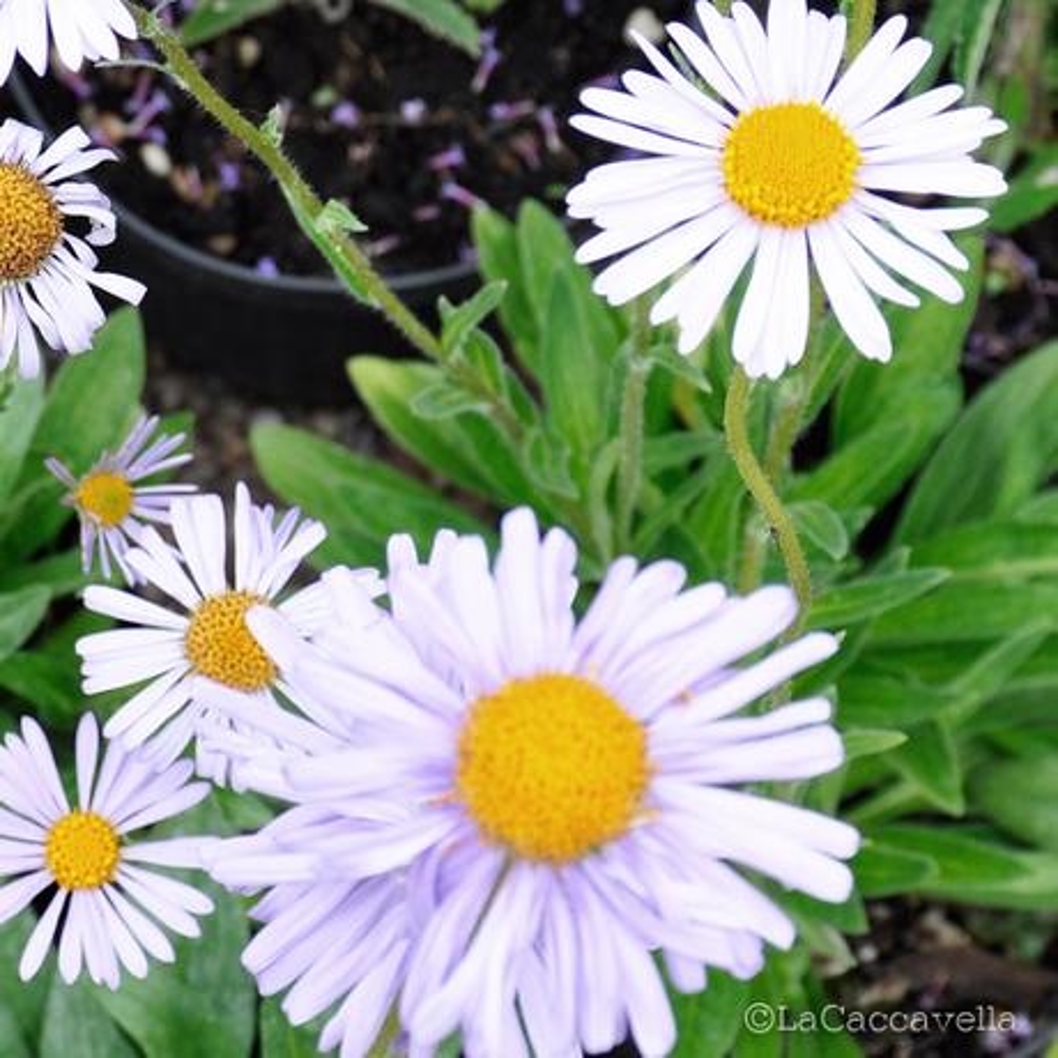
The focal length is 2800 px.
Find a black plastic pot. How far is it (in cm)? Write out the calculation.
Pixel: (258, 309)
Edge pixels: (14, 97), (405, 350)
Apparent span = sqrt((405 - 14)^2 + (350 - 97)^2) = 466 px
Real span: about 8.1 cm
Distance = focal length * real span / apparent span = 2800 * 8.1 / 466 = 48.7 cm
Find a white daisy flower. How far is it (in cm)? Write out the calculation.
Pixel: (198, 622)
Edge pixels: (125, 741), (270, 509)
Apparent span = sqrt((270 - 125)^2 + (741 - 509)^2) = 274 px
Real span: about 3.4 cm
Distance = focal length * real span / apparent span = 2800 * 3.4 / 274 = 34.7 cm
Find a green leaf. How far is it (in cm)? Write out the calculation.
Pixel: (350, 495)
Edge pixels: (251, 445), (481, 530)
Apparent span = sqrt((481 - 251)^2 + (530 - 445)^2) = 245 px
Real span: about 3.9 cm
Distance = focal length * real span / apparent span = 2800 * 3.9 / 245 = 44.6 cm
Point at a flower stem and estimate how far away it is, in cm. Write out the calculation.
Pixel: (764, 488)
Edge pixels: (732, 376), (806, 615)
Apparent span = sqrt((806 - 732)^2 + (615 - 376)^2) = 250 px
Real span: about 2.8 cm
Distance = focal length * real span / apparent span = 2800 * 2.8 / 250 = 31.4 cm
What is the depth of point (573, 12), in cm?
49.6
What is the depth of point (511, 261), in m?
0.458
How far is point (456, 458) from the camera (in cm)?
45.6
